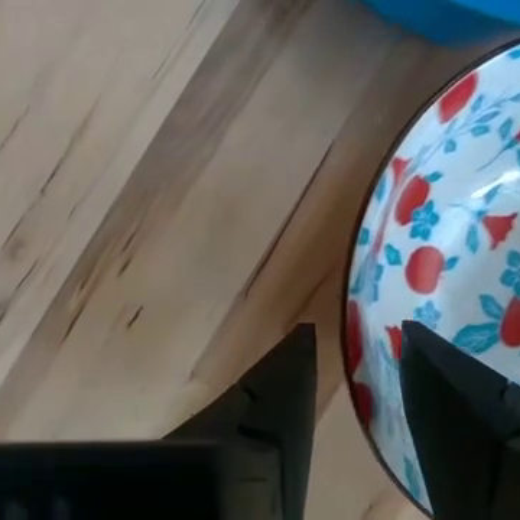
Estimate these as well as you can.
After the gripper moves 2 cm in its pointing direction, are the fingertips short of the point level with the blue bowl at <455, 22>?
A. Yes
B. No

A

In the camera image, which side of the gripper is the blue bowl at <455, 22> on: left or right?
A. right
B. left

A

